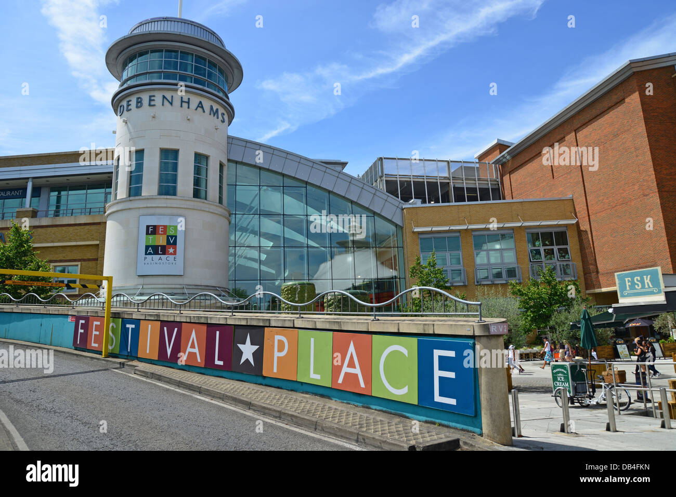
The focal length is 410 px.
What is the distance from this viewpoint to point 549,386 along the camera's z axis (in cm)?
1591

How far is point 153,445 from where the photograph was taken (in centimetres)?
606

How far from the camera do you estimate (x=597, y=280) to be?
30484 millimetres

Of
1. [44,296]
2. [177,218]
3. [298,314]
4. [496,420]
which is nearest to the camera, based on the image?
[496,420]

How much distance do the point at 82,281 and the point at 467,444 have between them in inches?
1230

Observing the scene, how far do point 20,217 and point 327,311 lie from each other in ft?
112

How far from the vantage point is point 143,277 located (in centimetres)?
2205

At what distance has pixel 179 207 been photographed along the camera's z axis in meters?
23.1

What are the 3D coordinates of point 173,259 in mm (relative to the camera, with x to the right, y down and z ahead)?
(-8941, 593, 22422)

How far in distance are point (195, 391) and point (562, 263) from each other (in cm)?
2960

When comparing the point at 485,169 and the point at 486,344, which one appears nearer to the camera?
the point at 486,344

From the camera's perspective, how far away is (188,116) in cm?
2417

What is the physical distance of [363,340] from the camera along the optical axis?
26.4ft

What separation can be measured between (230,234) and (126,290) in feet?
26.9

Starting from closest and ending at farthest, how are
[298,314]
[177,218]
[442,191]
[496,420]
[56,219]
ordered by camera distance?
[496,420] → [298,314] → [177,218] → [56,219] → [442,191]

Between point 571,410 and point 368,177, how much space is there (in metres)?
34.5

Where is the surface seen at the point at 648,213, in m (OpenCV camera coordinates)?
(20.18, -2.30, 26.81)

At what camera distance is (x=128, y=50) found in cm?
2461

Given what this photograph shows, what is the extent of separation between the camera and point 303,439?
655 cm

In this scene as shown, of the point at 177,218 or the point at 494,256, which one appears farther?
the point at 494,256

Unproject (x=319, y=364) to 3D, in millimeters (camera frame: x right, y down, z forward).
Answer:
(-403, 2533, 9016)
